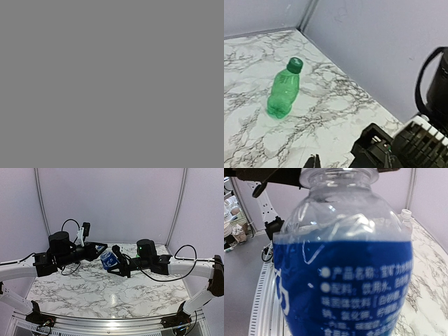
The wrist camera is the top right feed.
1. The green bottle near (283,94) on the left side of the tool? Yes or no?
yes
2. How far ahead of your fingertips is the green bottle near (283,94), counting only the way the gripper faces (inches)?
12.2 inches
